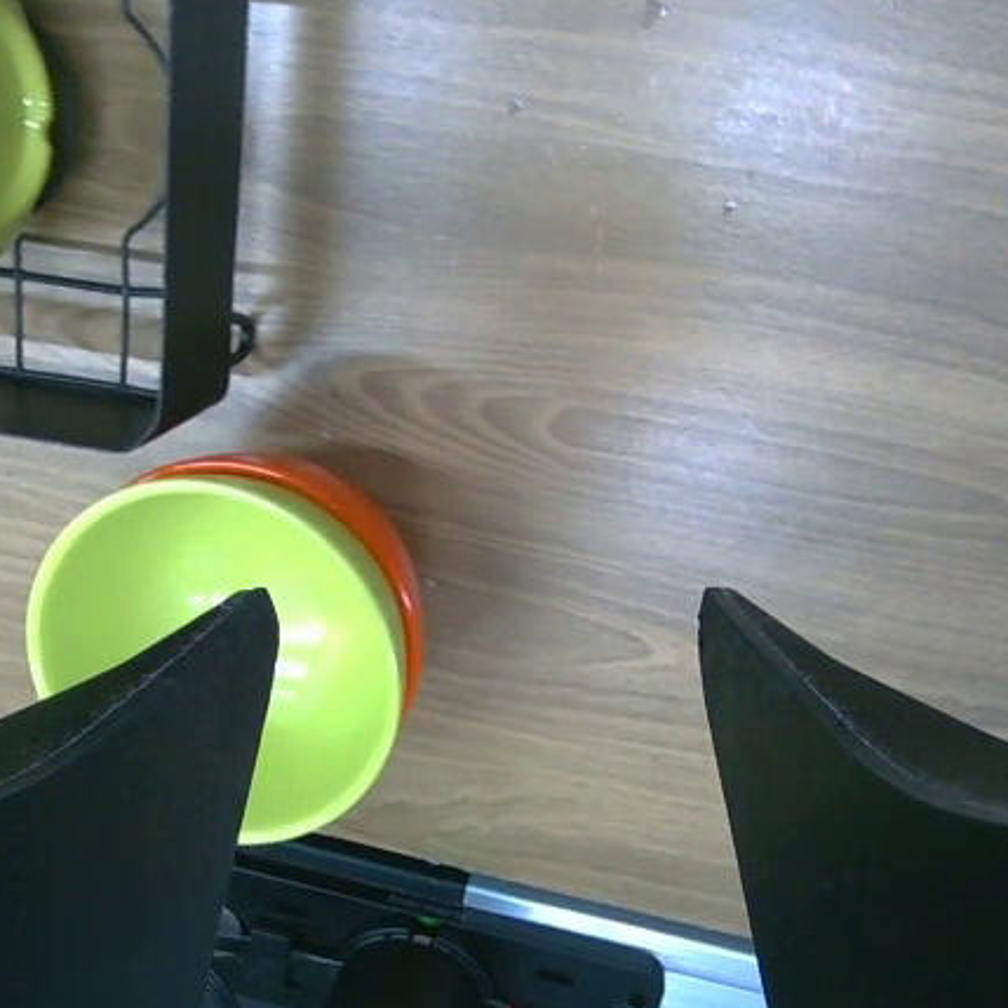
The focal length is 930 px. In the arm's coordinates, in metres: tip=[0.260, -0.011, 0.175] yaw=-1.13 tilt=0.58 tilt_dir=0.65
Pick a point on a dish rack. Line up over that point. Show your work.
Dish rack: pixel (121, 400)
Where the gripper would land: (568, 401)
Offset right in the picture ≈ -0.141 m
Offset up in the picture ≈ 0.004 m
Picture right, in the arm's axes = (cos(yaw), sin(yaw)) = (cos(-1.13), sin(-1.13)) = (0.427, -0.904)
Picture up, in the arm's axes = (-sin(yaw), cos(yaw)) = (0.904, 0.427)
Move = offset right × picture right + offset up × picture up = -0.141 × (0.427, -0.904) + 0.004 × (0.904, 0.427) = (-0.057, 0.129) m
Target = tip + move = (0.260, -0.011) + (-0.057, 0.129) = (0.203, 0.118) m
Length of the move = √((-0.057)² + 0.129²) = 0.141 m
Lined up to begin with (within 0.02 m)? 0.141 ≥ 0.02, so no
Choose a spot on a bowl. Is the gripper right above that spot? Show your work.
Bowl: pixel (156, 553)
Where the gripper would land: (568, 401)
Offset right in the picture ≈ -0.122 m
Offset up in the picture ≈ -0.039 m
Picture right, in the arm's axes = (cos(yaw), sin(yaw)) = (cos(-1.13), sin(-1.13)) = (0.427, -0.904)
Picture up, in the arm's axes = (-sin(yaw), cos(yaw)) = (0.904, 0.427)
Move = offset right × picture right + offset up × picture up = -0.122 × (0.427, -0.904) + (-0.039) × (0.904, 0.427) = (-0.087, 0.094) m
Target = tip + move = (0.260, -0.011) + (-0.087, 0.094) = (0.173, 0.083) m
Length of the move = √((-0.087)² + 0.094²) = 0.128 m
Lined up (within 0.02 m)? 0.128 ≥ 0.02, so no
